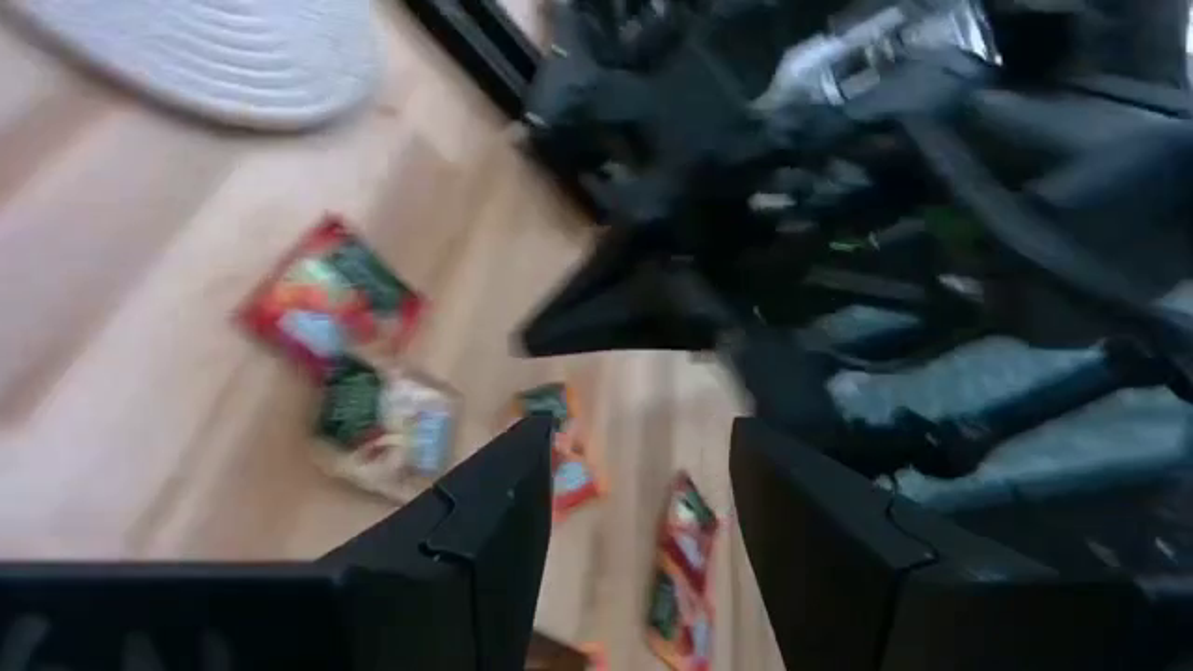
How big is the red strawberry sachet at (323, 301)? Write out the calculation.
True size ≈ 6.0 cm
Edge pixels: (281, 261), (380, 355)
Size in pixels = √((380 - 281)² + (355 - 261)²) = 137 px
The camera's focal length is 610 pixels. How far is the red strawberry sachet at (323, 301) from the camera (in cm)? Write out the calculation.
Distance from the camera = focal length · true size / size in pixels = 610 · 6.0 / 137 = 26.7 cm
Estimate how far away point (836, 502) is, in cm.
7.3
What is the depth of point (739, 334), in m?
0.210
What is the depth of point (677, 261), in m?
0.236
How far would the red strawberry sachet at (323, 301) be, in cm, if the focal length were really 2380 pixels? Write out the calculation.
Distance from the camera = focal length · true size / size in pixels = 2380 · 6.0 / 137 = 104.2 cm
